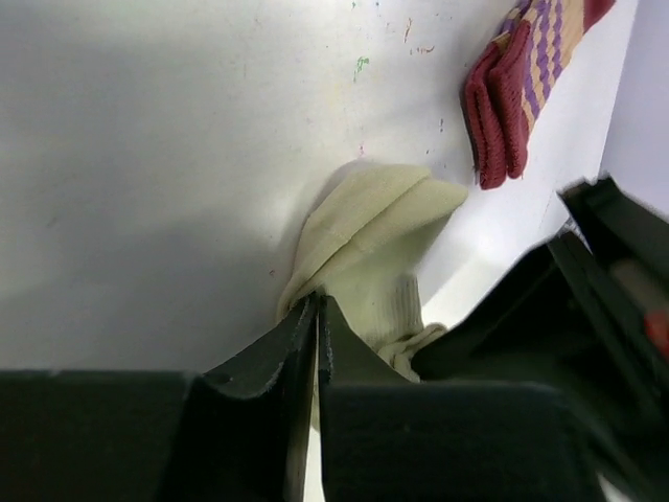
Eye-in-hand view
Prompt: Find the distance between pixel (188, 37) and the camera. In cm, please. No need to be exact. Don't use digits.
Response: Nine centimetres

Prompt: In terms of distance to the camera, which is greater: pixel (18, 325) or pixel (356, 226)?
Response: Pixel (356, 226)

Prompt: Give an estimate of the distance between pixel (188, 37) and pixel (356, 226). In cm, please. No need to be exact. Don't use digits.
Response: Seven centimetres

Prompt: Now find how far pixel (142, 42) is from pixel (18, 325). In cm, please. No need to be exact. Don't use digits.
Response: Seven centimetres

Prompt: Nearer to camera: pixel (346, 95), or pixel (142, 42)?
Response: Pixel (142, 42)

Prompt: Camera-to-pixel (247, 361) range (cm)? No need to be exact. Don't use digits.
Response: Eight centimetres

